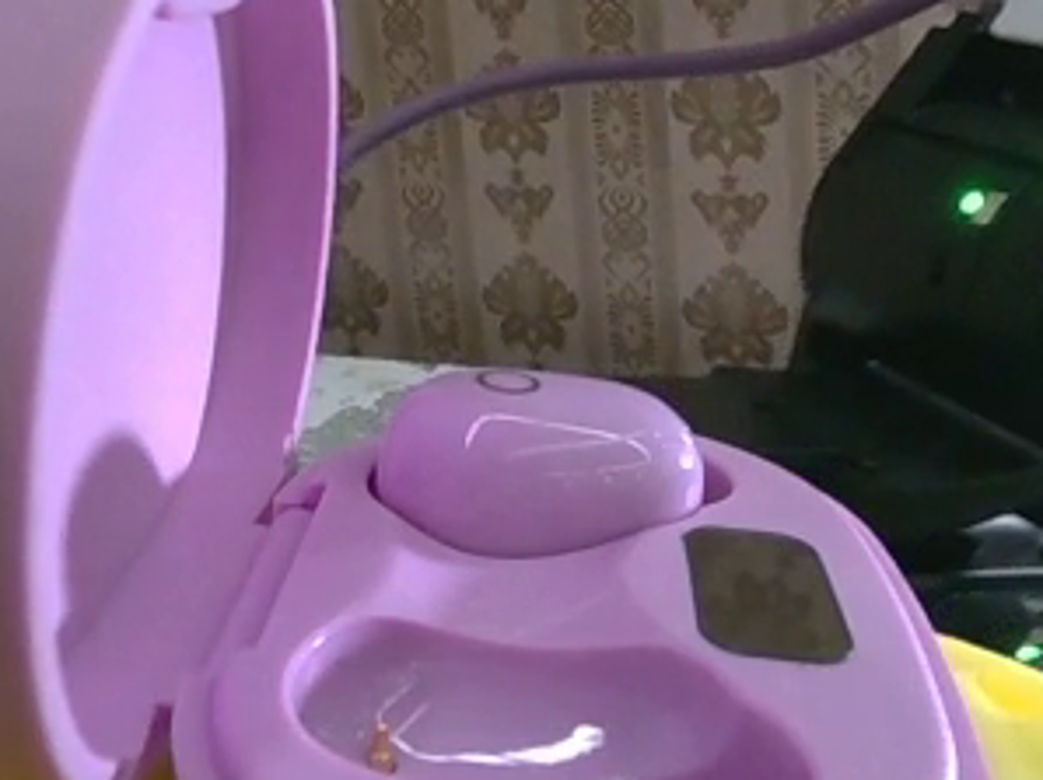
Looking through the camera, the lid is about 5.2 centimetres away.
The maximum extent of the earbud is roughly 2.1 centimetres.
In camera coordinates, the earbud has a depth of 8.4 centimetres.
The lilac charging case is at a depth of 6.7 centimetres.
